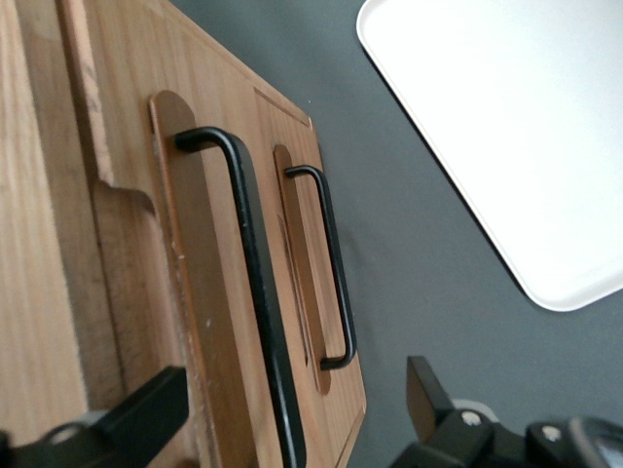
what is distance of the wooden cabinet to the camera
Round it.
14cm

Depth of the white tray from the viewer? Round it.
37cm

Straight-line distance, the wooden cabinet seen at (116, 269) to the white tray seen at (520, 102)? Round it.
39cm

